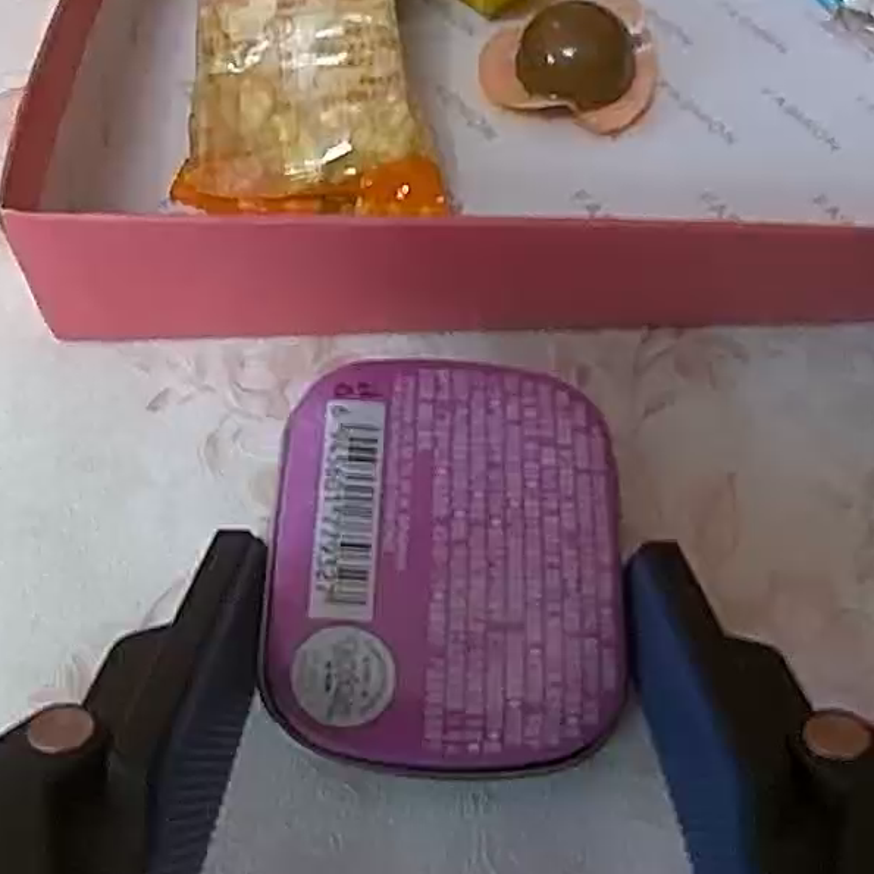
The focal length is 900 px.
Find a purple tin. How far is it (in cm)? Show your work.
Location: (441, 586)
Endpoints: (271, 556), (618, 578)
Span in pixels = sqrt((618 - 271)**2 + (578 - 556)**2) = 348 px
True span ~ 4.5 cm
Distance from the camera = focal length * true span / span in pixels = 900 * 4.5 / 348 = 11.6 cm
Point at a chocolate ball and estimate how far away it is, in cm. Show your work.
Location: (579, 56)
Endpoints: (520, 34), (635, 72)
Span in pixels = sqrt((635 - 520)**2 + (72 - 34)**2) = 121 px
True span ~ 2.5 cm
Distance from the camera = focal length * true span / span in pixels = 900 * 2.5 / 121 = 18.6 cm
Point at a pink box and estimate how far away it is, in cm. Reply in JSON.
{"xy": [113, 269], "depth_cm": 13.1}
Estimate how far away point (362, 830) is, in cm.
10.6
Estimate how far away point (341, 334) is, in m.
0.151
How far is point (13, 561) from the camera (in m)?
0.125
